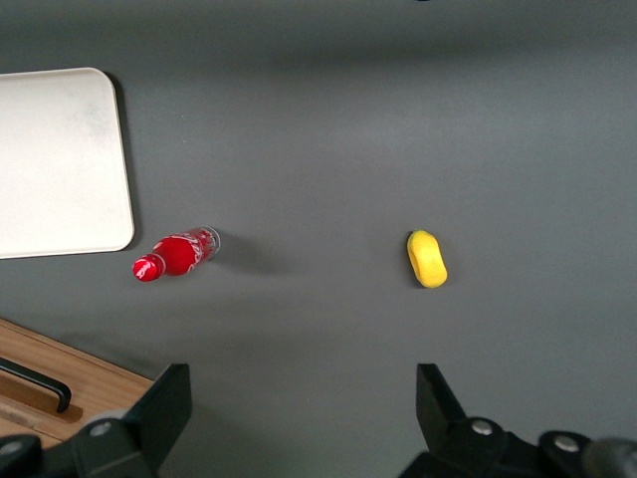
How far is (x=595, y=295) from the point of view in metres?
0.589

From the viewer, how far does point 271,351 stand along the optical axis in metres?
0.603

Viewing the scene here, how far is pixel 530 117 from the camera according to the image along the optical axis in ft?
1.814

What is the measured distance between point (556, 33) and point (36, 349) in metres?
0.891

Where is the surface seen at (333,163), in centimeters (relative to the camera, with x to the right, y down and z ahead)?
(1.6, -11.1, 56.4)

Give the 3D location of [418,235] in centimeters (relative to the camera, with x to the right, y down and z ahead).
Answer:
(13.5, -0.6, 54.2)

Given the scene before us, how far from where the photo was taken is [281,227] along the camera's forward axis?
0.577 m

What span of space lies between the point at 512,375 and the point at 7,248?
2.667 feet

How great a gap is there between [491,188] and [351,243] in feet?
0.729

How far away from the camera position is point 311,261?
1.916 feet

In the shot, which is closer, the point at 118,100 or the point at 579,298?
the point at 118,100

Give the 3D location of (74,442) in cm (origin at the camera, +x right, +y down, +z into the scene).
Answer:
(-6.2, 5.0, 9.4)

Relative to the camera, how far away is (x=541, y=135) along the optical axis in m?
0.556

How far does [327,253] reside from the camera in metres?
0.582

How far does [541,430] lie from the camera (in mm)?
620

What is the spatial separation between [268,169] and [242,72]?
143mm

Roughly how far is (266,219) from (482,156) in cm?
33.2

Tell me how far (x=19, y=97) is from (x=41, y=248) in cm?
22.3

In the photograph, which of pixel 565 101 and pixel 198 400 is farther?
pixel 198 400

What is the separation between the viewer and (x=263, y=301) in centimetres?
59.3
